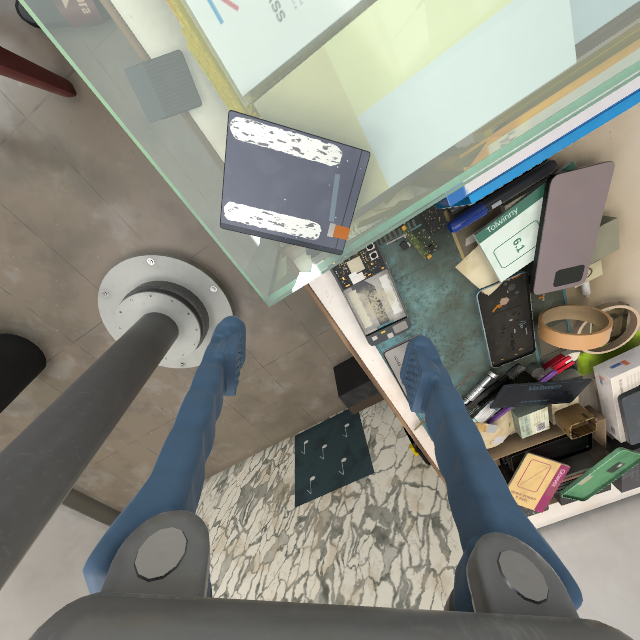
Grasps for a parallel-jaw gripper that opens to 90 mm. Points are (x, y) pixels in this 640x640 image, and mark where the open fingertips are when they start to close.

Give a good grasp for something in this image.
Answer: [[551, 350], [609, 309]]

